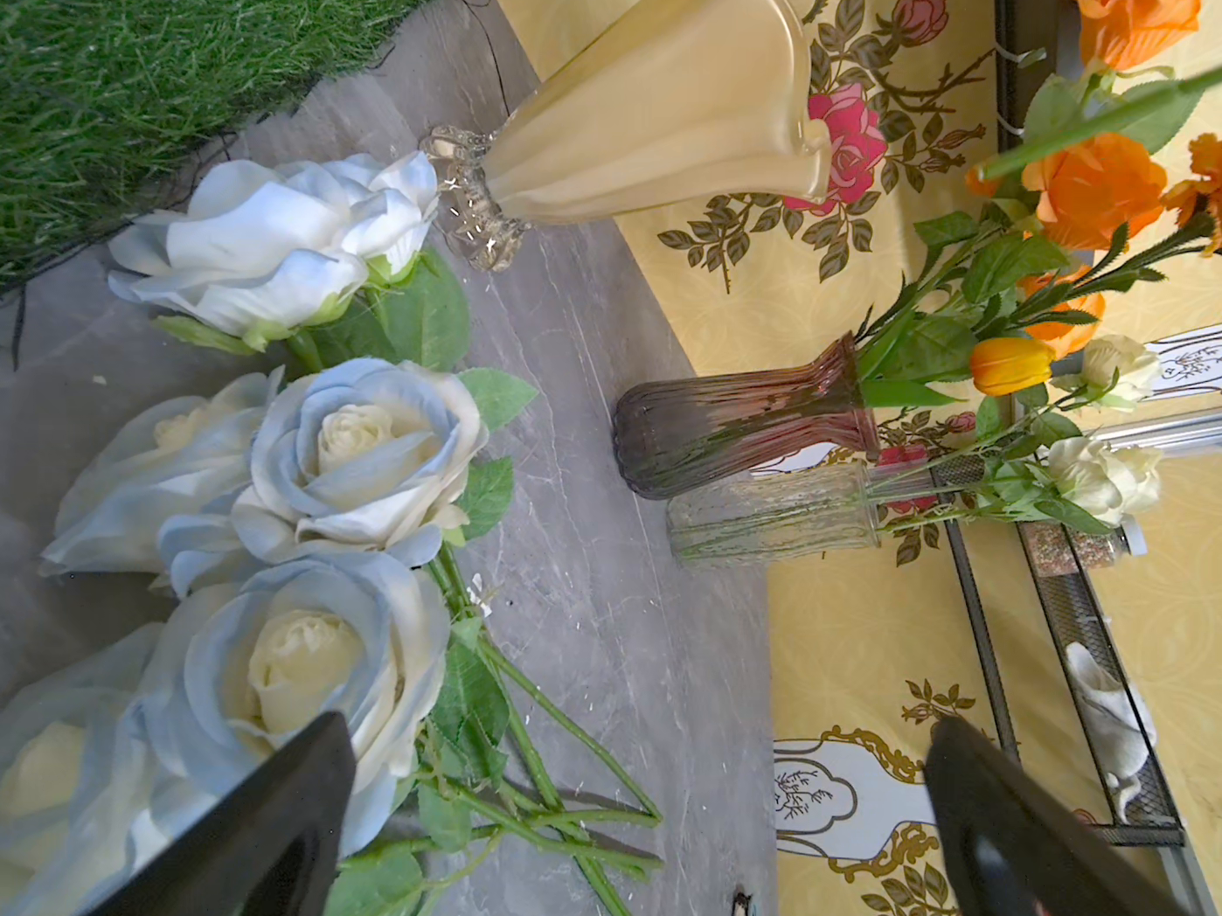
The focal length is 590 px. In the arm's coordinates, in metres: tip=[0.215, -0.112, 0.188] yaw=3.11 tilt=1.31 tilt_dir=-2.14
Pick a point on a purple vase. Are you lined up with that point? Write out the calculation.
Purple vase: pixel (698, 428)
Where the gripper would land if it went straight down: (202, 752)
Gap right in the image: about 0.327 m
Gap up in the image: about 0.233 m
Image right, in the arm's axes = (cos(yaw), sin(yaw)) = (cos(3.11), sin(3.11)) = (-1.000, 0.032)
Image up, in the arm's axes = (-sin(yaw), cos(yaw)) = (-0.032, -1.000)
Move = gap right * image right + gap up * image up = 0.327 * (-1.000, 0.032) + 0.233 * (-0.032, -1.000) = (-0.334, -0.223) m
Goal = tip + move = (0.215, -0.112) + (-0.334, -0.223) = (-0.119, -0.335) m
Distance to move = sqrt((-0.334)^2 + (-0.223)^2) = 0.402 m
Lined up (within 0.02 m)? 0.402 >= 0.02, so no
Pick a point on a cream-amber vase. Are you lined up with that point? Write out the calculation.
Cream-amber vase: pixel (669, 115)
Where the gripper would land if it went straight down: (202, 752)
Gap right in the image: about 0.085 m
Gap up in the image: about 0.270 m
Image right, in the arm's axes = (cos(yaw), sin(yaw)) = (cos(3.11), sin(3.11)) = (-1.000, 0.032)
Image up, in the arm's axes = (-sin(yaw), cos(yaw)) = (-0.032, -1.000)
Move = gap right * image right + gap up * image up = 0.085 * (-1.000, 0.032) + 0.270 * (-0.032, -1.000) = (-0.094, -0.267) m
Goal = tip + move = (0.215, -0.112) + (-0.094, -0.267) = (0.121, -0.379) m
Distance to move = sqrt((-0.094)^2 + (-0.267)^2) = 0.283 m
Lined up (within 0.02 m)? 0.283 >= 0.02, so no
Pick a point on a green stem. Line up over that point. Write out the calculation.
Green stem: pixel (1129, 112)
Where the gripper would land if it went straight down: (202, 752)
Gap right in the image: about 0.225 m
Gap up in the image: about 0.302 m
Image right, in the arm's axes = (cos(yaw), sin(yaw)) = (cos(3.11), sin(3.11)) = (-1.000, 0.032)
Image up, in the arm's axes = (-sin(yaw), cos(yaw)) = (-0.032, -1.000)
Move = gap right * image right + gap up * image up = 0.225 * (-1.000, 0.032) + 0.302 * (-0.032, -1.000) = (-0.235, -0.295) m
Goal = tip + move = (0.215, -0.112) + (-0.235, -0.295) = (-0.020, -0.407) m
Distance to move = sqrt((-0.235)^2 + (-0.295)^2) = 0.377 m
Lined up before the move (within 0.02 m)? 0.377 >= 0.02, so no
